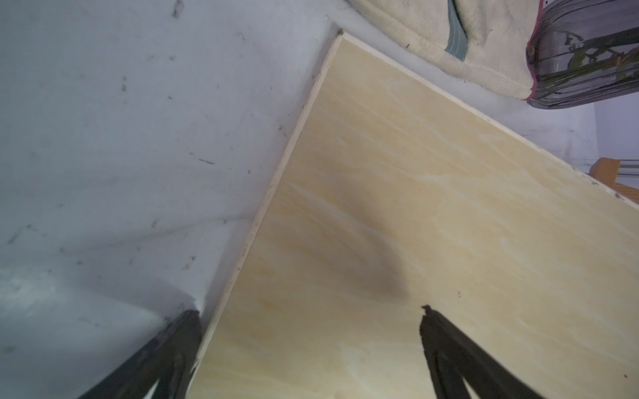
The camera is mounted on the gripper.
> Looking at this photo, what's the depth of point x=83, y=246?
0.072 metres.
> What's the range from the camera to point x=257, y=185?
0.099 metres.
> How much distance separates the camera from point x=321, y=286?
0.111 metres.
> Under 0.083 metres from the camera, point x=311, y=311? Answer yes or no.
No.
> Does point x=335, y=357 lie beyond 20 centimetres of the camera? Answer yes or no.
No.
